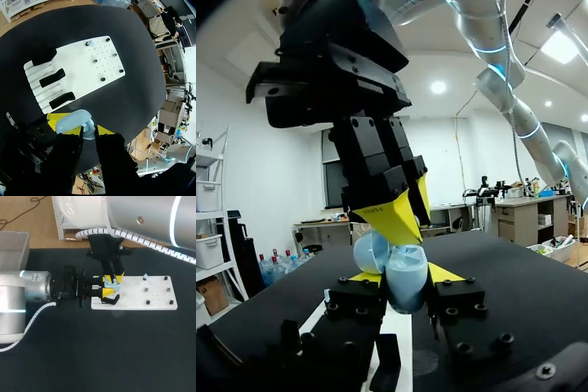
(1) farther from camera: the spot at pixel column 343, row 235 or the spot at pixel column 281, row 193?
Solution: The spot at pixel column 343, row 235 is further away.
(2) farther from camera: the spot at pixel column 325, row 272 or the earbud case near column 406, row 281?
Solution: The spot at pixel column 325, row 272 is further away.
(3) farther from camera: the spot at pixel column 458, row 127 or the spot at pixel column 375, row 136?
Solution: The spot at pixel column 458, row 127 is further away.
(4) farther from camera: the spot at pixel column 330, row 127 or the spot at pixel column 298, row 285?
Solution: The spot at pixel column 330, row 127 is further away.
